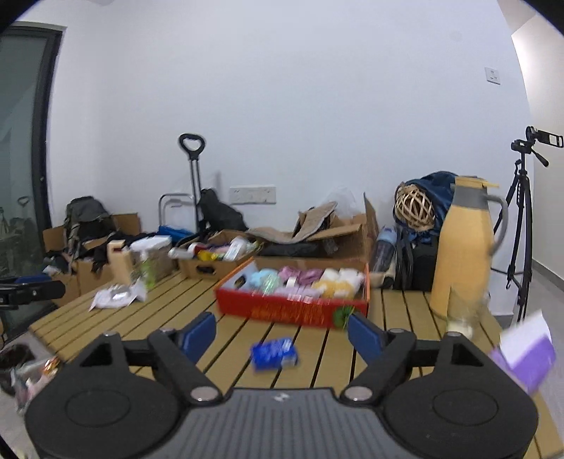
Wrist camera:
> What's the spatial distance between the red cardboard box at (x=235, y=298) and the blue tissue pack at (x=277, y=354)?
0.183 m
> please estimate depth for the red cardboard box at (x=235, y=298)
0.557 m
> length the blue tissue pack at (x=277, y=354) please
0.076 m
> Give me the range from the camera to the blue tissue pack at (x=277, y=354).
0.415 m
